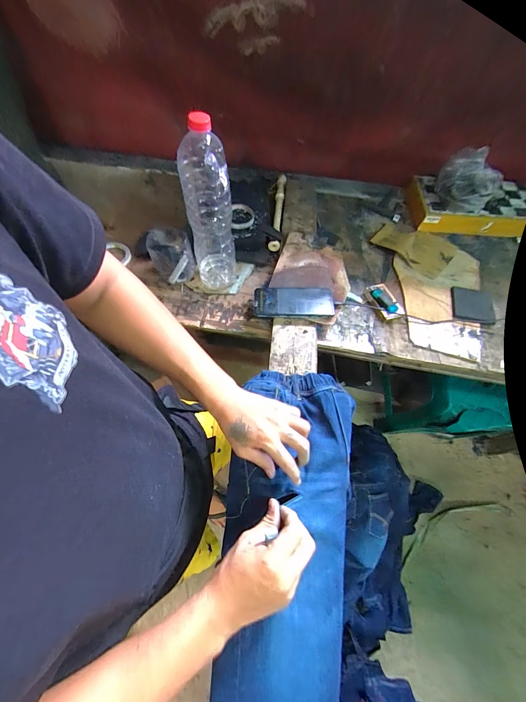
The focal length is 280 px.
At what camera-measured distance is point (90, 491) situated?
21.1 centimetres

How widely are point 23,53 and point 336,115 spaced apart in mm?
952

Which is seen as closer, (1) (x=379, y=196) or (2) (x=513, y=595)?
(1) (x=379, y=196)

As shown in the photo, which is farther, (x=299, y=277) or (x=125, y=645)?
(x=299, y=277)

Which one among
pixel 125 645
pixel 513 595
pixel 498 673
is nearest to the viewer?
pixel 125 645

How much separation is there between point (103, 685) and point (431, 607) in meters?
1.370

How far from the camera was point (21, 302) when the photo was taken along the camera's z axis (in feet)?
0.561

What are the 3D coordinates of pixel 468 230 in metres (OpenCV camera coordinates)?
(0.586, -0.345, 0.790)

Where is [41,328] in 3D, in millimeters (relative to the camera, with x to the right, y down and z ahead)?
(-144, -15, 180)

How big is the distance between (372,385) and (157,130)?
4.580 feet

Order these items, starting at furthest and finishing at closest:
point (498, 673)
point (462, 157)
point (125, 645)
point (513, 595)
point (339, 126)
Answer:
point (513, 595)
point (498, 673)
point (339, 126)
point (462, 157)
point (125, 645)

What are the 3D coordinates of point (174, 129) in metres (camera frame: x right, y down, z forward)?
(-0.300, -0.748, 0.935)

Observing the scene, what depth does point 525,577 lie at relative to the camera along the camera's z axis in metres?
1.194

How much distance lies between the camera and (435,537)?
3.926ft

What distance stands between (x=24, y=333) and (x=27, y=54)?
1.235 m

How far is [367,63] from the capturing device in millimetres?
641

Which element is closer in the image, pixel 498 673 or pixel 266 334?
pixel 266 334

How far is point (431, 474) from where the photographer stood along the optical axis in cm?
132.0

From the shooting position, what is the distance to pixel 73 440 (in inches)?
7.67

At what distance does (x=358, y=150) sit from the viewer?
35.29 inches

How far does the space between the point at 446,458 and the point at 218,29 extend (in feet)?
6.026

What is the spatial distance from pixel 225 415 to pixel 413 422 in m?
0.970

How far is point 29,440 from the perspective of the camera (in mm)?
164
